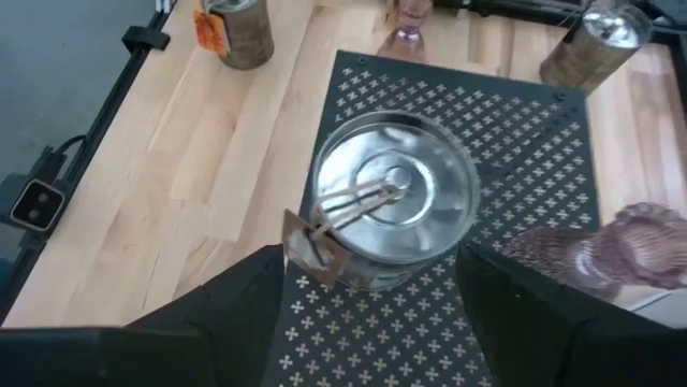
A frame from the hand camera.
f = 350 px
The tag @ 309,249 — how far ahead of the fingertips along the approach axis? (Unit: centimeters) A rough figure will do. ~5 cm
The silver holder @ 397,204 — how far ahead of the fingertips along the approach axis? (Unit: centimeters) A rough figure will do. ~5 cm
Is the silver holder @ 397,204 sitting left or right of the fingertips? right
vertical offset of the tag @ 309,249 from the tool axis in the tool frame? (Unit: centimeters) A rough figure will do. down: 3 cm
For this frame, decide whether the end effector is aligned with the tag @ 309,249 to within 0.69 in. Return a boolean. false
